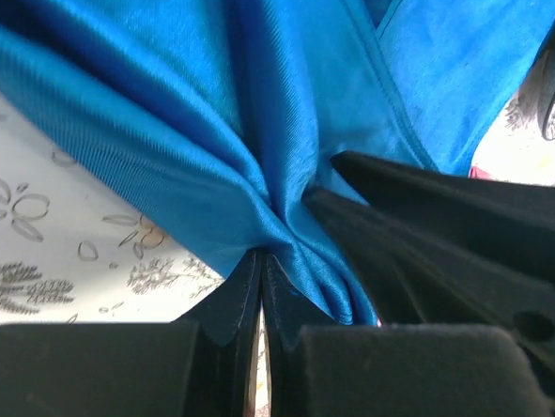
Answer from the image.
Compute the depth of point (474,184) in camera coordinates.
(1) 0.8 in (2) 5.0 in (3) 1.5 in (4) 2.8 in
(2) 5.0 in

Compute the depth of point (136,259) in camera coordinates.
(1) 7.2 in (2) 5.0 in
(2) 5.0 in

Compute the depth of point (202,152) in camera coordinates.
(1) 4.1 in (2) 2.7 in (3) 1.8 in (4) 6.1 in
(1) 4.1 in

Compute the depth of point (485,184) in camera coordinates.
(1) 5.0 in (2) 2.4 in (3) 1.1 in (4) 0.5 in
(1) 5.0 in

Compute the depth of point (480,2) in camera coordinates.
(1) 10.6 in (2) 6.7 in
(2) 6.7 in

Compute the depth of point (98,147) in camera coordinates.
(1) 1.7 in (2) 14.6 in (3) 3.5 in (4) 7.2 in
(3) 3.5 in

